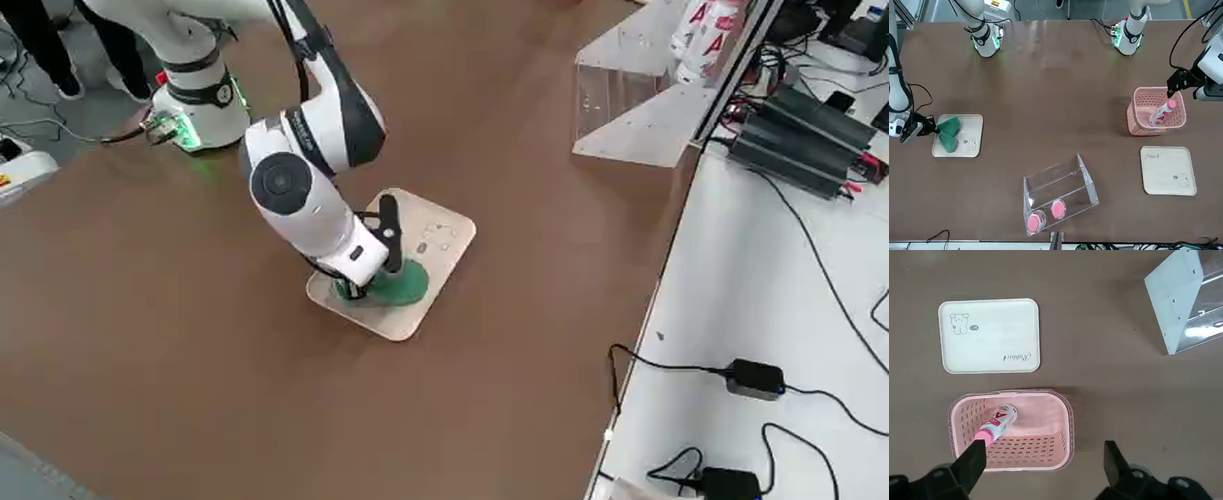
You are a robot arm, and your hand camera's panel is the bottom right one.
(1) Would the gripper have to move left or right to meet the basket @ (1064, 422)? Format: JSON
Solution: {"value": "right"}
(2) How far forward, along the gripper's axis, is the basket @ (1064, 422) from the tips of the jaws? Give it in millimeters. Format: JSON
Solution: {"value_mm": 340}
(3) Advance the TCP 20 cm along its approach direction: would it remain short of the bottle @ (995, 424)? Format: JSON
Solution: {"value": true}
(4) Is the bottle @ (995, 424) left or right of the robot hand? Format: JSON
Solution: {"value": "left"}
